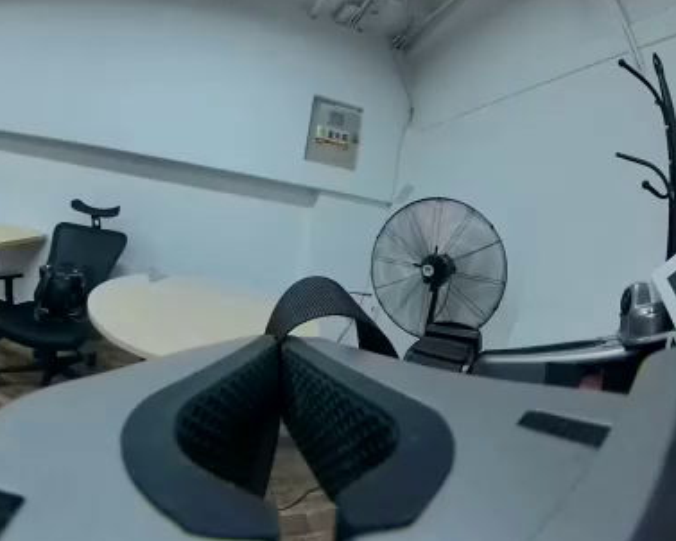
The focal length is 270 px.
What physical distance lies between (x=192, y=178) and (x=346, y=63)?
66.74 inches

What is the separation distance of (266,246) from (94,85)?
1881mm

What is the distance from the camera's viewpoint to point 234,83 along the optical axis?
162.6cm

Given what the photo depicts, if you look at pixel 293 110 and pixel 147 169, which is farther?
pixel 293 110

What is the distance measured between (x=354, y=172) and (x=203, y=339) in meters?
1.83

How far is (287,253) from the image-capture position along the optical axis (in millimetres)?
2185

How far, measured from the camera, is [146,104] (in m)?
1.39

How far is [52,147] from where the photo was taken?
1.17 m

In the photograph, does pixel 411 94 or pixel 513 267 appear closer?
pixel 513 267

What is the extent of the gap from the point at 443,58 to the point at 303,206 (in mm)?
1764

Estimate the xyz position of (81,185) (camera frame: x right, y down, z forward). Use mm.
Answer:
(-1854, -534, 1357)

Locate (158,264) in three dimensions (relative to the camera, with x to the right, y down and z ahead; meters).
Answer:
(-1.334, 0.006, 1.777)

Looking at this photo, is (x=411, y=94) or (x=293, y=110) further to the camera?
(x=411, y=94)

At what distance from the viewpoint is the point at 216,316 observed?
3.665 ft

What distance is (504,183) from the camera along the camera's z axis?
1.55 metres

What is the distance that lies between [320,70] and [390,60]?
790 millimetres

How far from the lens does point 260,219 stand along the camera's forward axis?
2.02 m

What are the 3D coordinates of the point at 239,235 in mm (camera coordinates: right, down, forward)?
(-755, -254, 1985)

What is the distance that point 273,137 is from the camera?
1.87 meters

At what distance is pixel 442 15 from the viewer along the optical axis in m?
1.68

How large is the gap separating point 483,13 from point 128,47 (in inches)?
108.72
